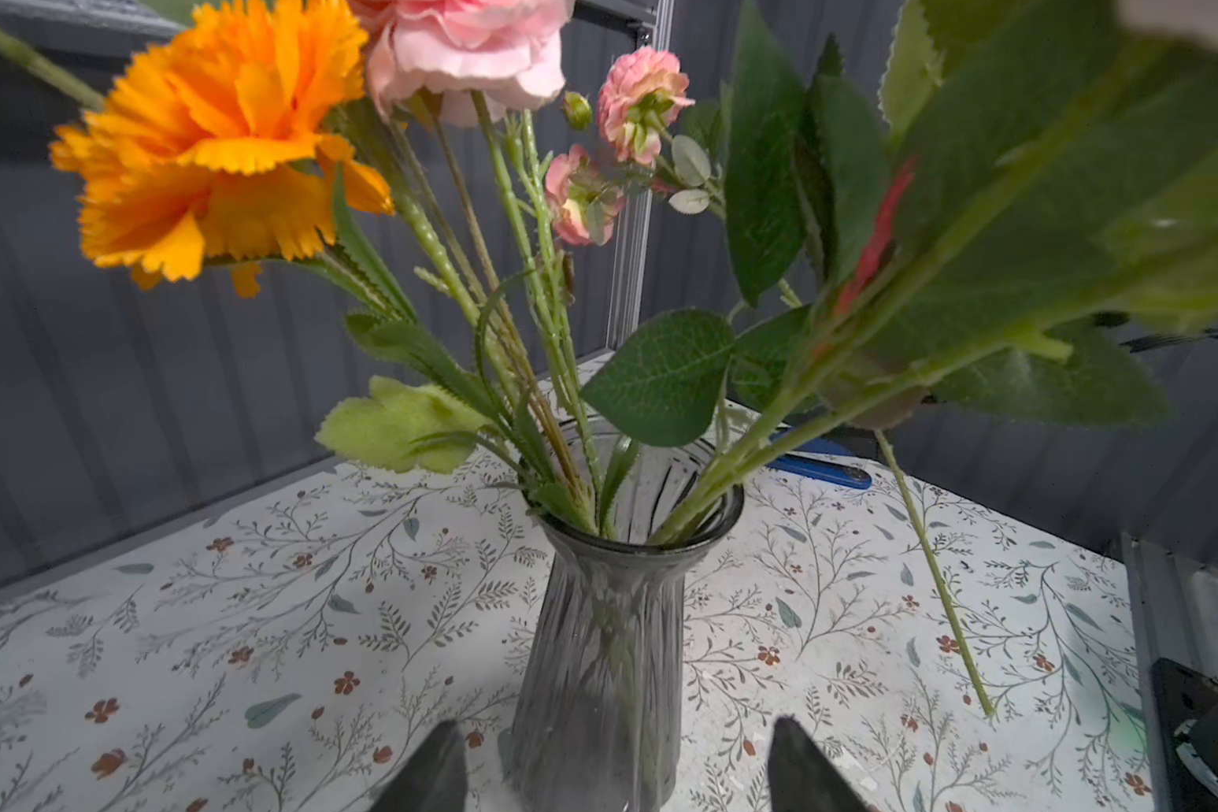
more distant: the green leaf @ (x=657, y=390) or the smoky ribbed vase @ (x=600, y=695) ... the smoky ribbed vase
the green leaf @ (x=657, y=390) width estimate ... 3.6 cm
